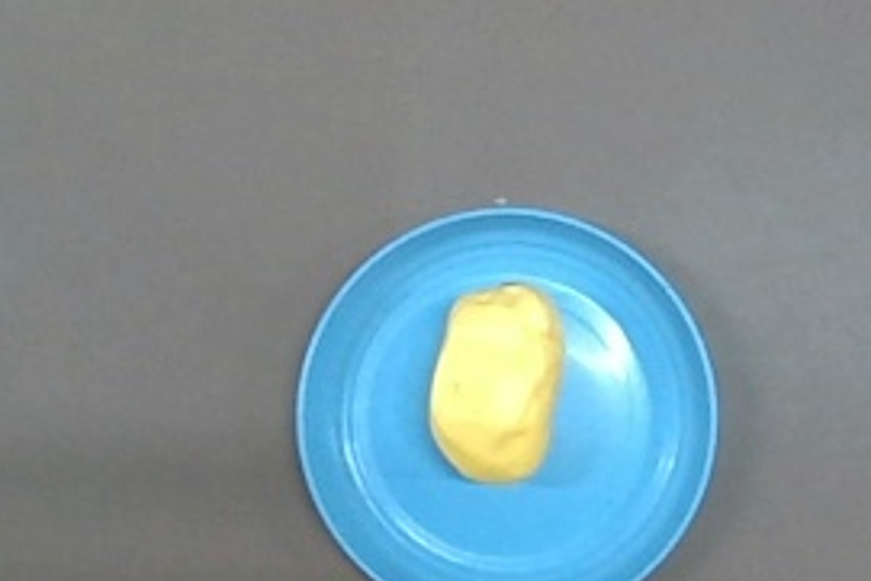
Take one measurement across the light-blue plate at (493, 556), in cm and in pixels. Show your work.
True span ~ 19.6 cm
Opposite edges: (297, 418), (715, 418)
Span in pixels = 715 - 297 = 418 px
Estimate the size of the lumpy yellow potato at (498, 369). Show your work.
True span ~ 8.9 cm
Opposite edges: (479, 478), (513, 285)
Span in pixels = sqrt((513 - 479)**2 + (478 - 285)**2) = 196 px
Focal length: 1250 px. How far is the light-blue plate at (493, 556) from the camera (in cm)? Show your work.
Distance = focal length * true span / span in pixels = 1250 * 19.6 / 418 = 58.6 cm
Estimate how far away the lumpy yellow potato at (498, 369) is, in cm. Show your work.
Distance = focal length * true span / span in pixels = 1250 * 8.9 / 196 = 56.8 cm
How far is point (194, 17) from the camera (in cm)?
60.4
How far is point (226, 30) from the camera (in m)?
0.604
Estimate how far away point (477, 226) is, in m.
0.587
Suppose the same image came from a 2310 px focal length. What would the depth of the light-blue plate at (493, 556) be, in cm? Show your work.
Distance = focal length * true span / span in pixels = 2310 * 19.6 / 418 = 108.3 cm
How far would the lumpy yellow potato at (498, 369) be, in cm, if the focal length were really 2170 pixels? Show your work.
Distance = focal length * true span / span in pixels = 2170 * 8.9 / 196 = 98.5 cm
